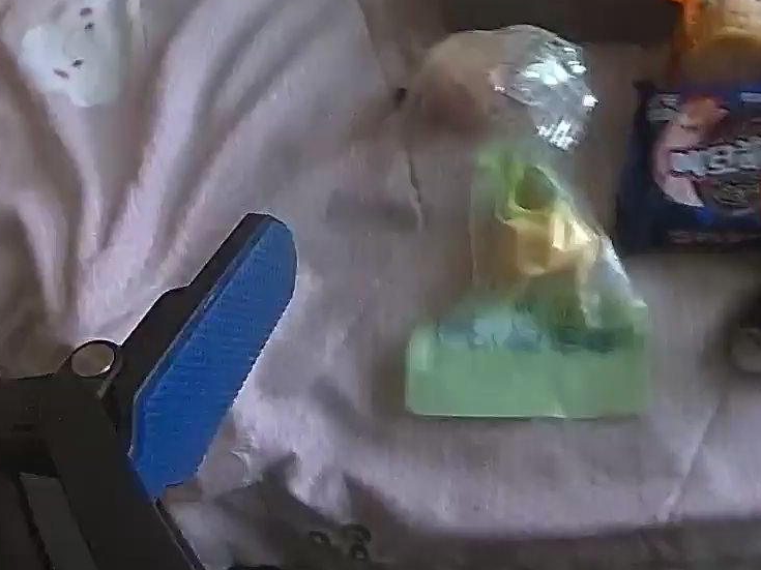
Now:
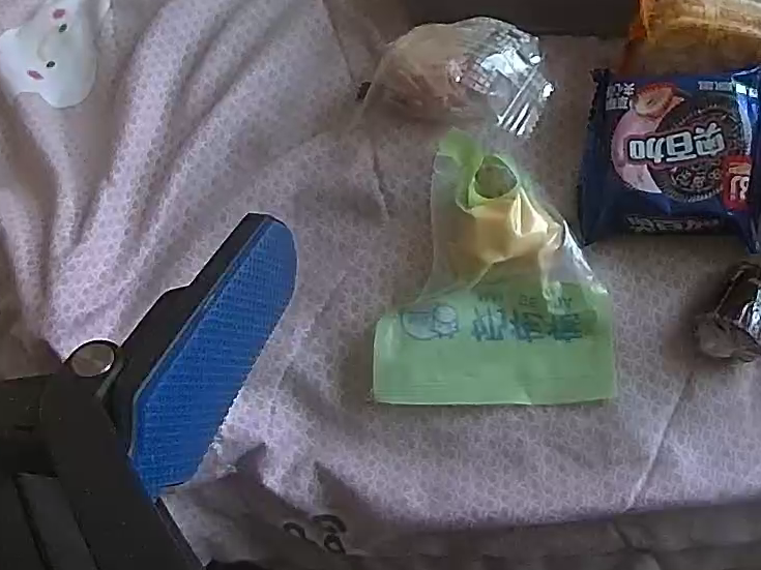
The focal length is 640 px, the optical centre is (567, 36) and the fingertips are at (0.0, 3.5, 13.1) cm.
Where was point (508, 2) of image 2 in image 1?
[548, 9]
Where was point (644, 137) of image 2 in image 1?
[686, 149]
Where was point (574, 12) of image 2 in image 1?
[615, 20]
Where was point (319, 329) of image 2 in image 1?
[352, 339]
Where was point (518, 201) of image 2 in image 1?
[557, 213]
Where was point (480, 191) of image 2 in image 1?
[520, 203]
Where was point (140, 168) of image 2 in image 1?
[168, 171]
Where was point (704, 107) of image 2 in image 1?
[748, 119]
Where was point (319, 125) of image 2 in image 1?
[354, 133]
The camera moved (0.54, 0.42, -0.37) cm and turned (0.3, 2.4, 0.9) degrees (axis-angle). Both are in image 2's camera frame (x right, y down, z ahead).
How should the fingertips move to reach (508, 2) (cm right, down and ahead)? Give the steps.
Same point in image 1: (548, 9)
Lens distortion: small
Corrected for the turn = (548, 9) rotated by (-0.3, -2.4, -0.9) degrees = (521, 13)
Parallax in x = 521 − 508 = 13 px
Pixels from centre = 521 − 567 = -46 px
Depth = (focal length × move right − pixels from centre × move ahead) ÷ parallax = (640 × 0.54 − (-46) × (-0.37)) ÷ 13 = (345.6 − 17.02) ÷ 13 = 328.58 ÷ 13 = 25.3 cm
Right of the camera = (x − centre x) × depth ÷ focal length = (508 − 567) × 25.3 ÷ 640 = -2.3 cm
Down from the camera = (y − centre y) × depth ÷ focal length = (2 − 36) × 25.3 ÷ 640 = -1.3 cm
From the fingertips = (right, down, depth) − fingertips = (-2.3, -1.3, 25.3) − (0.0, 3.5, 13.1) = (-2.3, -4.8, 12.2) cm
Would the fingertips close on that exact spot? no
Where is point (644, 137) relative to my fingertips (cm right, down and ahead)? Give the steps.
Same point in image 1: (686, 149)
Lens distortion: too large to triangulate
Depth ≈ 22.0 cm
Right of the camera = (x − centre x) × depth ÷ focal length = (644 − 567) × 22.0 ÷ 640 = 2.6 cm
Down from the camera = (y − centre y) × depth ÷ focal length = (137 − 36) × 22.0 ÷ 640 = 3.5 cm
From the fingertips = (right, down, depth) − fingertips = (2.6, 3.5, 22.0) − (0.0, 3.5, 13.1) = (2.6, 0.0, 8.9) cm
Would the fingertips close on that exact spot? no
